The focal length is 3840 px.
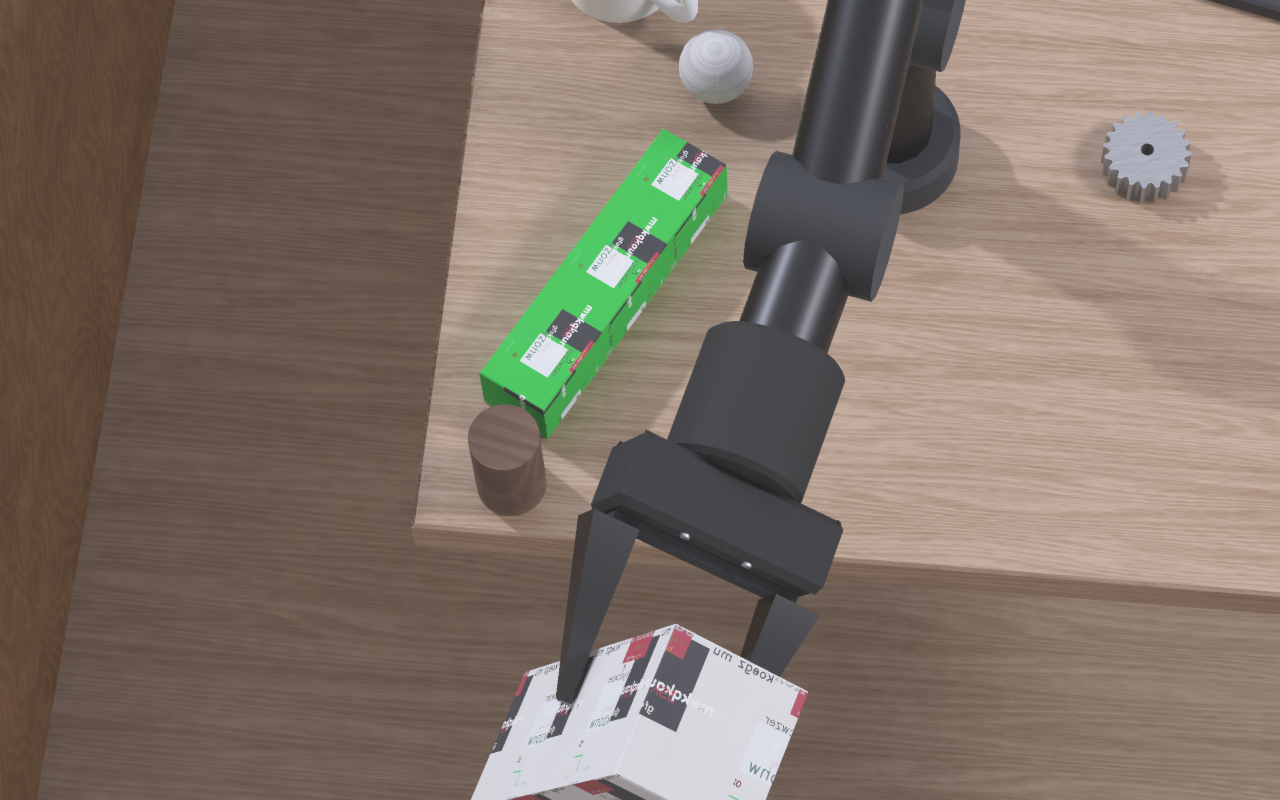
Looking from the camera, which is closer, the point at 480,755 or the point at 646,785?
the point at 646,785

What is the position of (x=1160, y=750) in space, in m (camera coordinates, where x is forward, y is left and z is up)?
(2.827, -0.383, -0.258)

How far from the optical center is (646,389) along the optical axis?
7.061 ft

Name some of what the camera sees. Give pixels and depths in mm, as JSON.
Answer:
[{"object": "cylinder", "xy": [507, 459], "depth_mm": 2068}, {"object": "gear", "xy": [1146, 157], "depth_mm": 2179}]

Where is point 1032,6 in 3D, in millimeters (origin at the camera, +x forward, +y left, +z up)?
(2245, -230, 230)

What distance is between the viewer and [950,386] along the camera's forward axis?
84.49 inches

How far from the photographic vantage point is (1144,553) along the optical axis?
2.100 m

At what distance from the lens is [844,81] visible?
73.85 inches

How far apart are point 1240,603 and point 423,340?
1.028m

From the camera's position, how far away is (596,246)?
7.046 feet

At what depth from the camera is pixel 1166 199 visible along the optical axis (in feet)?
7.183

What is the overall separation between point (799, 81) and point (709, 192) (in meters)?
0.108

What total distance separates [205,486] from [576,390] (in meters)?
0.860

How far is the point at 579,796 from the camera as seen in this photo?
176.1 cm

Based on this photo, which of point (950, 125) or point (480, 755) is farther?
point (480, 755)

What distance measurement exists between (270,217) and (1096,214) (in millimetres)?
1015

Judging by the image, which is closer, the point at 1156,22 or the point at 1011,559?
the point at 1011,559

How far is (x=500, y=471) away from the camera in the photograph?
2067 millimetres
